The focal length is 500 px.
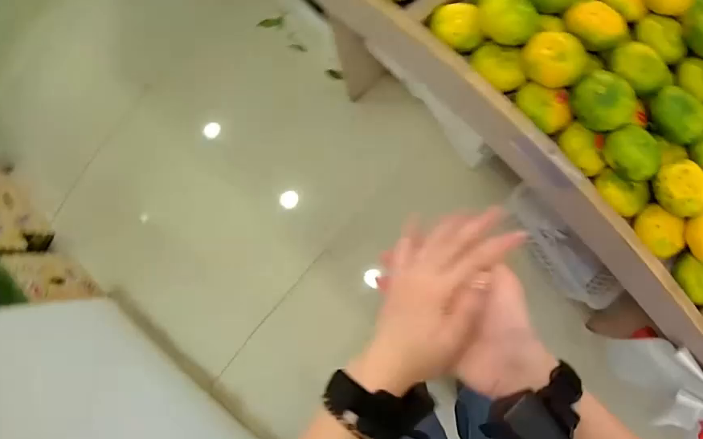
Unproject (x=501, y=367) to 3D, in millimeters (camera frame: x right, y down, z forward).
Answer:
(100, 98, 309)

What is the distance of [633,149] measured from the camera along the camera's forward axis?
1.715 ft

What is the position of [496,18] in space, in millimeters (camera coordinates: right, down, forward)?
(166, -260, 565)

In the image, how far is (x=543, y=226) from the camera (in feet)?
3.476

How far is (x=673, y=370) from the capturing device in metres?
0.655

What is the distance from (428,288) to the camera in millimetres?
364

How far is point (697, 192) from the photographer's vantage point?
502 mm

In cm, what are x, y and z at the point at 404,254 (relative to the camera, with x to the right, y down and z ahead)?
(4.3, 2.8, 40.5)

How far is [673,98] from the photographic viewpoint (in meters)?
0.517

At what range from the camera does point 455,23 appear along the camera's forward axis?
0.610 metres

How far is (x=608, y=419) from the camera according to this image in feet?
0.945

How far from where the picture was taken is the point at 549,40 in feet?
1.792
